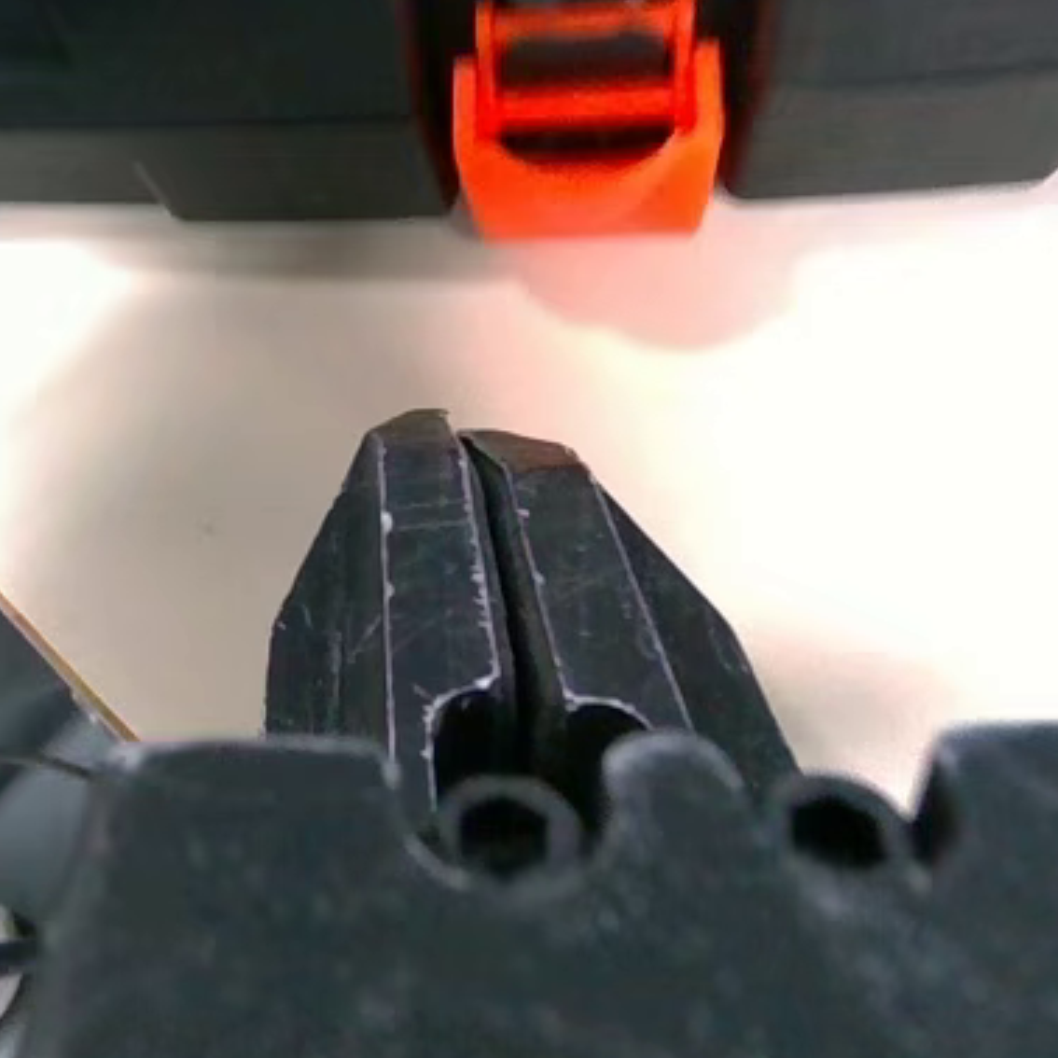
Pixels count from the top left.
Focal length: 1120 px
<question>From the camera, how far is the orange latch? Use millimeters.</question>
<answer>I'd say 127 mm.</answer>
<question>Judging by the image, how wide do you think the orange latch is? Use millimeters.</question>
<answer>Close to 28 mm.</answer>
